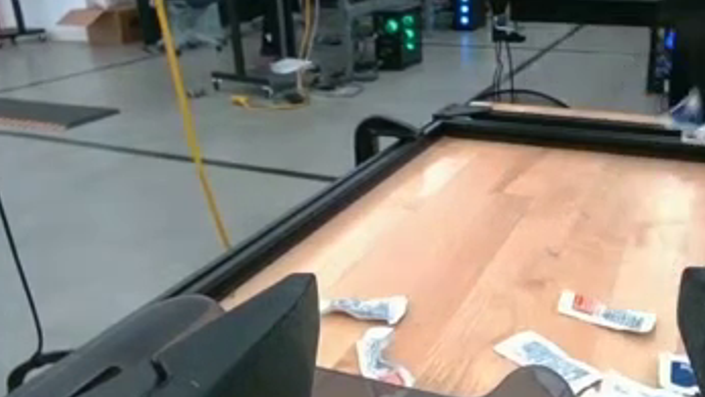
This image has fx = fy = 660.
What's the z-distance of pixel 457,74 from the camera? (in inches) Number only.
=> 187.2
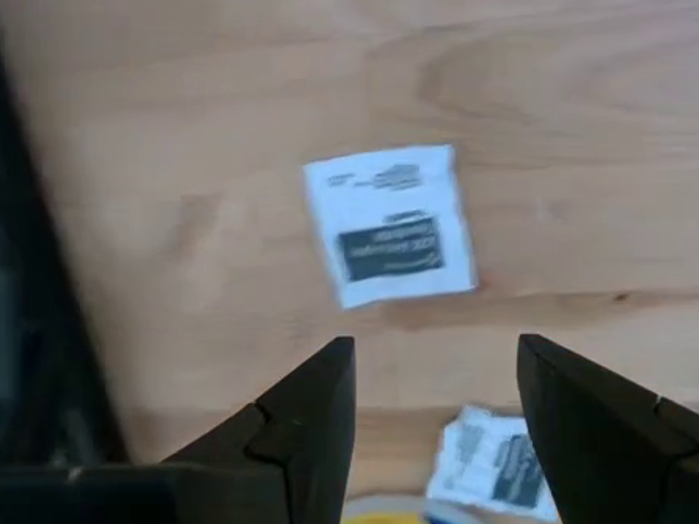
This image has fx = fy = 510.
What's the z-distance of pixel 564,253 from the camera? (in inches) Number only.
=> 6.7
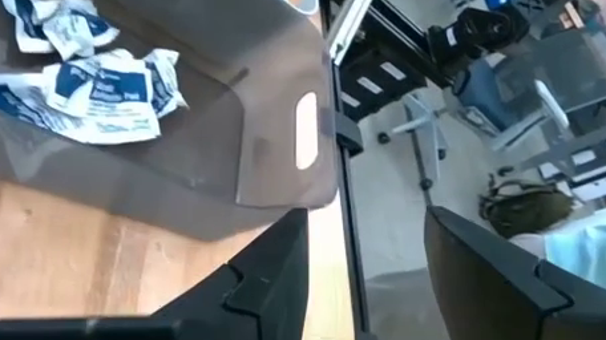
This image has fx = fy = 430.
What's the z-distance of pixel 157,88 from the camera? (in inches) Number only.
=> 10.0
